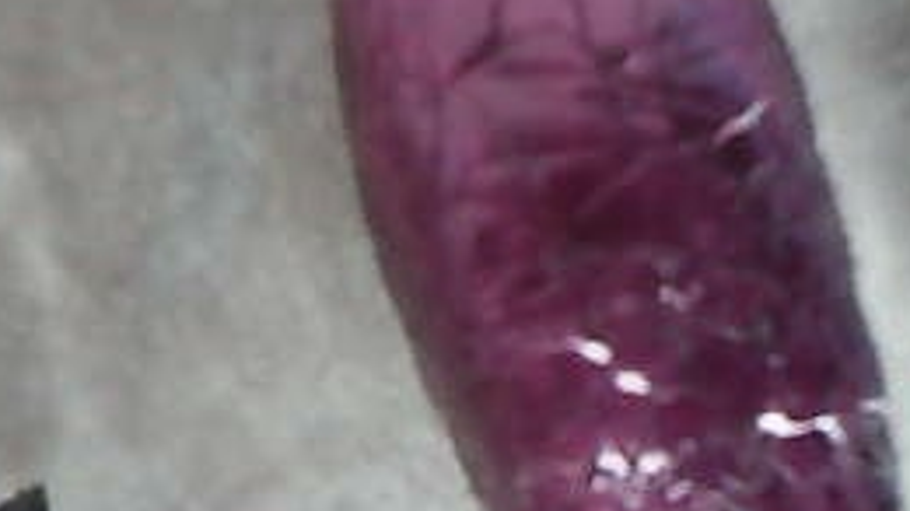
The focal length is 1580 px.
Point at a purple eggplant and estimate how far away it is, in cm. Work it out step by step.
Position in the image: (603, 215)
Opposite edges: (483, 502), (881, 391)
Span in pixels = √((881 − 483)² + (502 − 391)²) = 413 px
Real span ≈ 3.5 cm
Depth = focal length × real span ÷ span in pixels = 1580 × 3.5 ÷ 413 = 13.4 cm
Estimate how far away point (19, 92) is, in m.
0.153
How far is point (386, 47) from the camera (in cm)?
12.9
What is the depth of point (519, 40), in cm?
12.5
